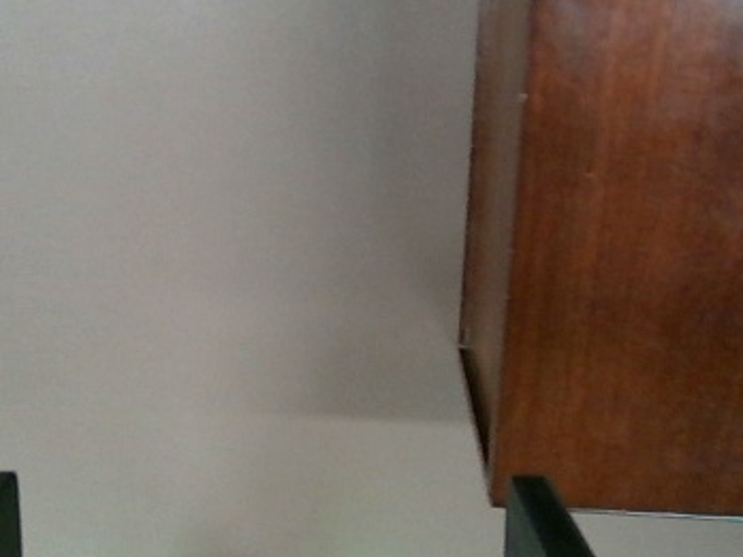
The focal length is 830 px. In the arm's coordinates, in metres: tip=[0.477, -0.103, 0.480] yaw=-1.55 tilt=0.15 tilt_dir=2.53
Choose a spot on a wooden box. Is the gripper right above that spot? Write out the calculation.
Wooden box: pixel (726, 250)
Going straight down, the gripper lands at: (354, 157)
Gap right in the image ≈ 0.197 m
Gap up in the image ≈ -0.017 m
Image right, in the arm's axes = (cos(yaw), sin(yaw)) = (cos(-1.55), sin(-1.55)) = (0.021, -1.000)
Image up, in the arm's axes = (-sin(yaw), cos(yaw)) = (1.000, 0.021)
Move = gap right × image right + gap up × image up = 0.197 × (0.021, -1.000) + (-0.017) × (1.000, 0.021) = (-0.013, -0.197) m
Goal = tip + move = (0.477, -0.103) + (-0.013, -0.197) = (0.464, -0.300) m
Length of the move = √((-0.013)² + (-0.197)²) = 0.197 m
Lined up (within 0.02 m)? 0.197 ≥ 0.02, so no
